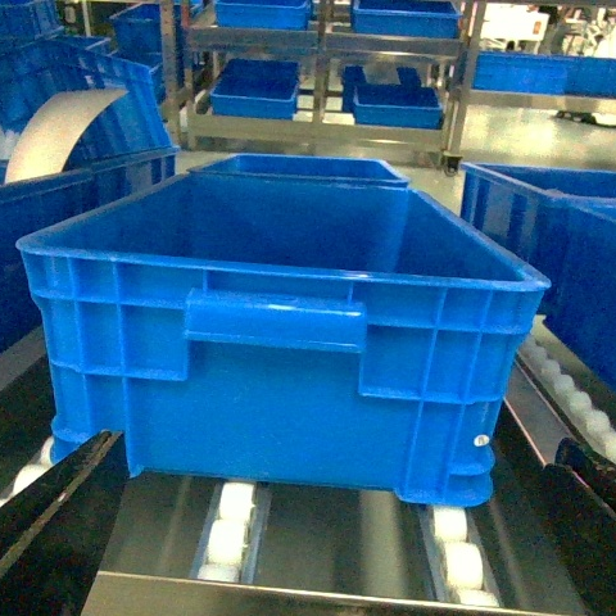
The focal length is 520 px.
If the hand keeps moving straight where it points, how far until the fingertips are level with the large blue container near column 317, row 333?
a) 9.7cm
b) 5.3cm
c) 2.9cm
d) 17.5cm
d
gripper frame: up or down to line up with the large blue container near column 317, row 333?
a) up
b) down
b
